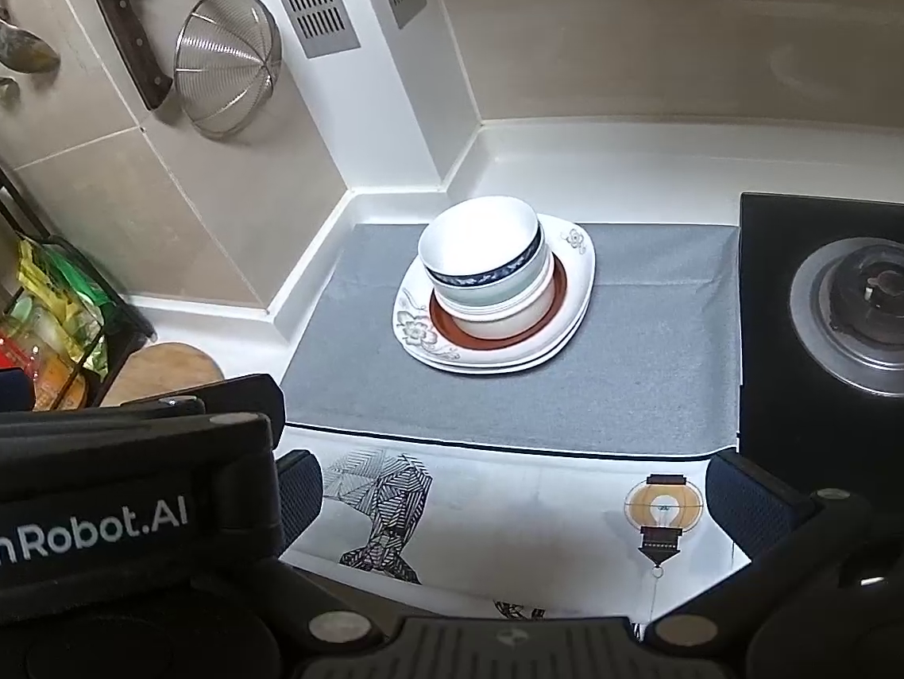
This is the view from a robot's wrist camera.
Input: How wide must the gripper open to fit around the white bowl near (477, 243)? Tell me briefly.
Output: Probably around 12.0 centimeters.
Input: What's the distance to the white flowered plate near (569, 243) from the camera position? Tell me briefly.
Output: Approximately 64.4 centimeters.
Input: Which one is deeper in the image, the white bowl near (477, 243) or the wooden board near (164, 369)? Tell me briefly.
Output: The more distant is the wooden board.
